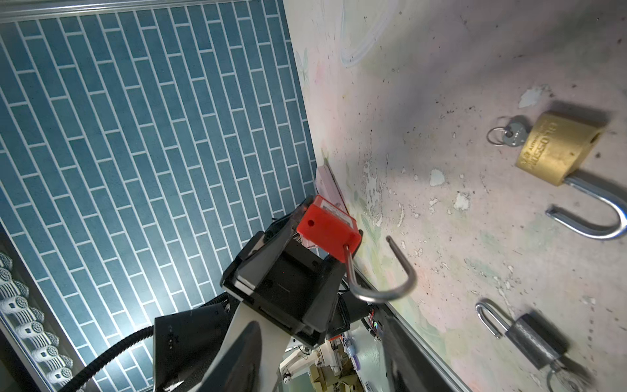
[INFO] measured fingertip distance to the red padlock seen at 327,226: 6.1 cm
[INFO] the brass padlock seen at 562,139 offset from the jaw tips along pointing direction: 6.7 cm
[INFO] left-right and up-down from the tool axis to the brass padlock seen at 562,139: right: 14.2 cm, up: 6.2 cm
